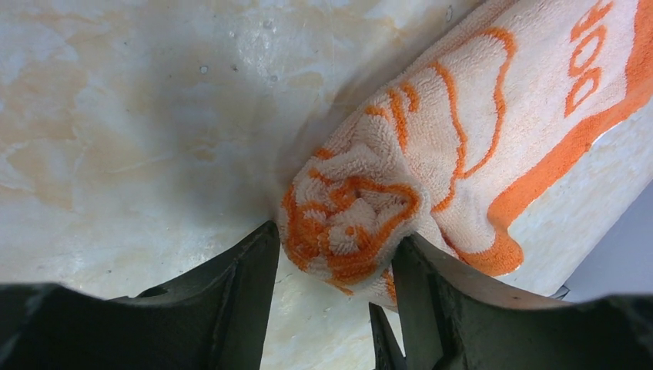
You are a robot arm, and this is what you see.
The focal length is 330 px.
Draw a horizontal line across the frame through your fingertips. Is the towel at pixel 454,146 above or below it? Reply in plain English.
In the frame, the towel at pixel 454,146 is above the fingertips.
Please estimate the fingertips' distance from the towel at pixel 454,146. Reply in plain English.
Distance from the fingertips to the towel at pixel 454,146: 7.0 centimetres.
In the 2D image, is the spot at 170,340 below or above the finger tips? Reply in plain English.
The spot at 170,340 appears below the finger tips in the 2D image.
